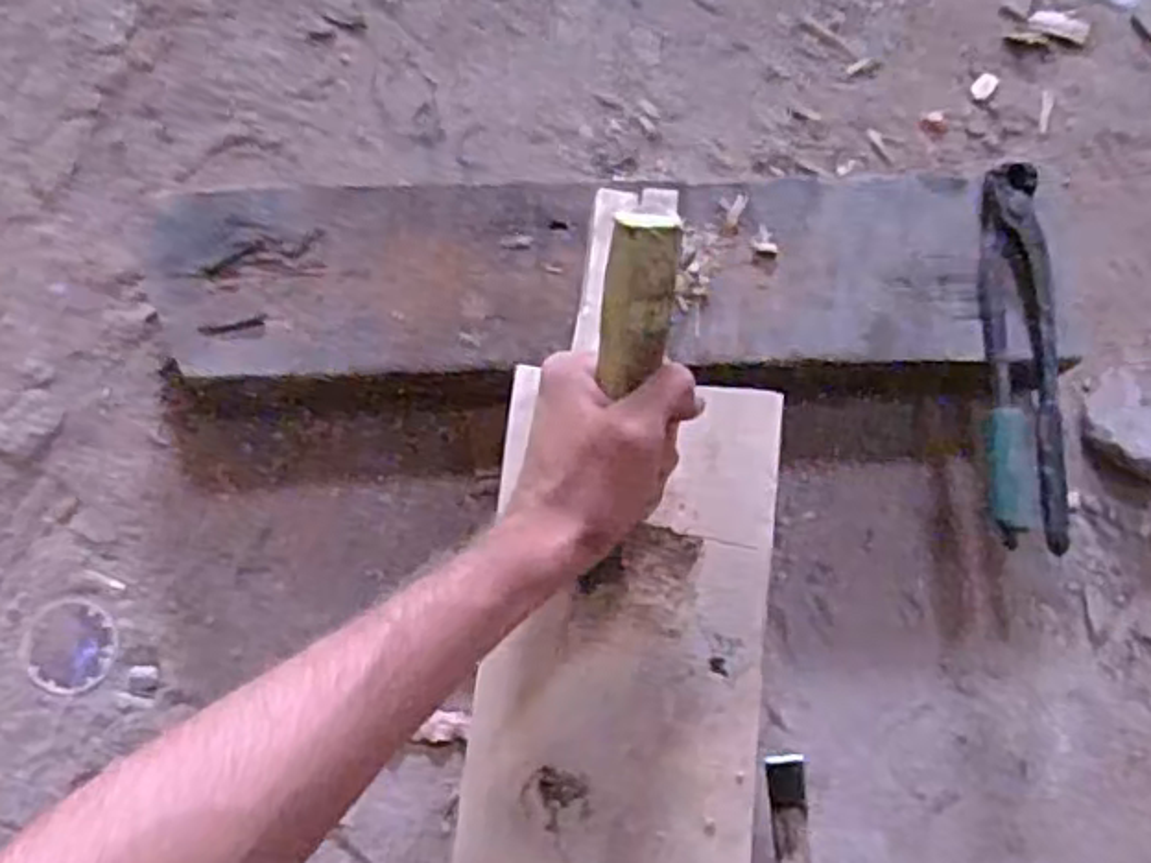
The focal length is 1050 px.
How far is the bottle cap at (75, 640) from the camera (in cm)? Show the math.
Edge pixels: (69, 596), (69, 696)
Actual size ~ 5.9 cm
Size in pixels = 696 - 596 = 100 px
Distance from the camera = focal length * actual size / size in pixels = 1050 * 5.9 / 100 = 62.0 cm
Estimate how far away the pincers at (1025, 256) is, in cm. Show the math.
Edge pixels: (1005, 161), (1029, 529)
Actual size ~ 20.3 cm
Size in pixels = sqrt((1029 - 1005)**2 + (529 - 161)**2) = 369 px
Distance from the camera = focal length * actual size / size in pixels = 1050 * 20.3 / 369 = 57.8 cm
